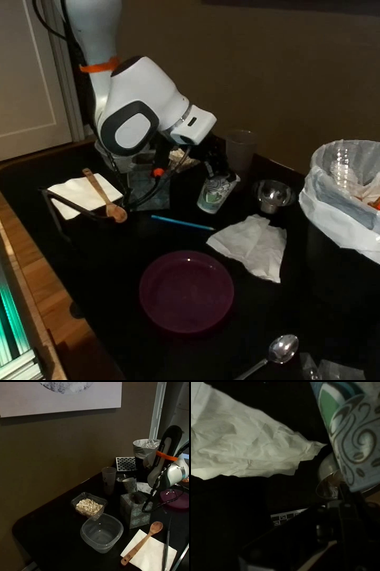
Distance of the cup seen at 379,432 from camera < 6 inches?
Yes
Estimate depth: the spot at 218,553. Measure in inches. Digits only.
11.8
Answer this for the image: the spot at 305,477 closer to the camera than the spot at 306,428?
No
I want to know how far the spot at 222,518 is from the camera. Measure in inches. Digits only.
13.5
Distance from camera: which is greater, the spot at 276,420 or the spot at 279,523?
spot at 279,523
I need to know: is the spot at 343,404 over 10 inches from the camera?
No
